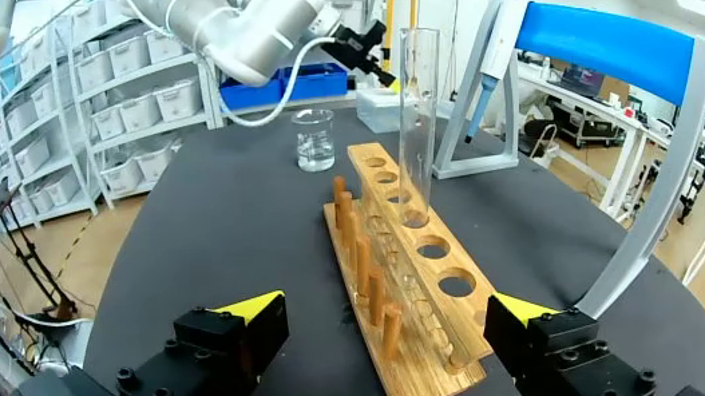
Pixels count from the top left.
From the image, the width of the test tube is estimated at 1.9cm.
The distance between the camera and the test tube comes out to 12.9cm.
